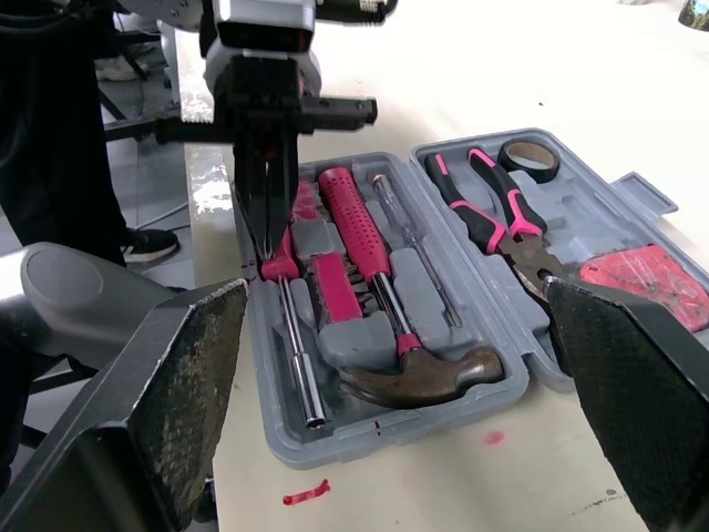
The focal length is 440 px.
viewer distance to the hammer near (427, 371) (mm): 196
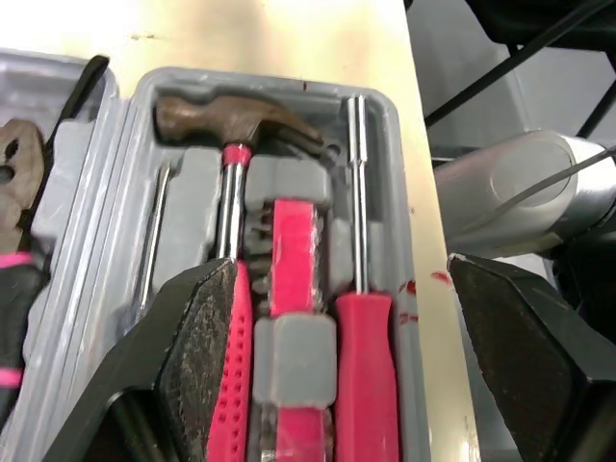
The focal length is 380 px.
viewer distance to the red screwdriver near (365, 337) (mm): 137
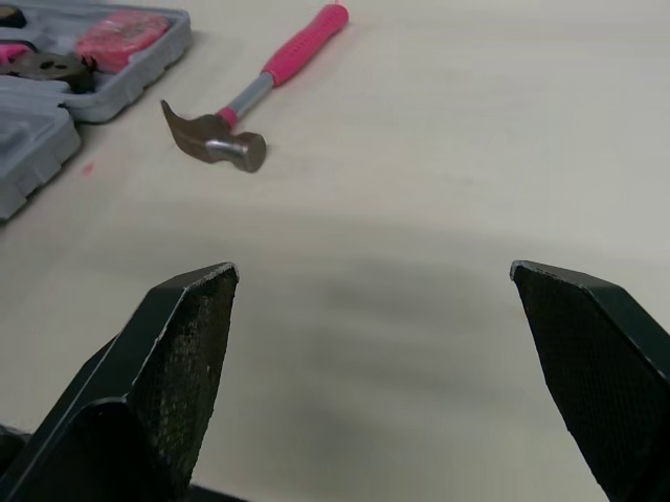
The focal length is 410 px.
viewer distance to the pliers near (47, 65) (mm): 263
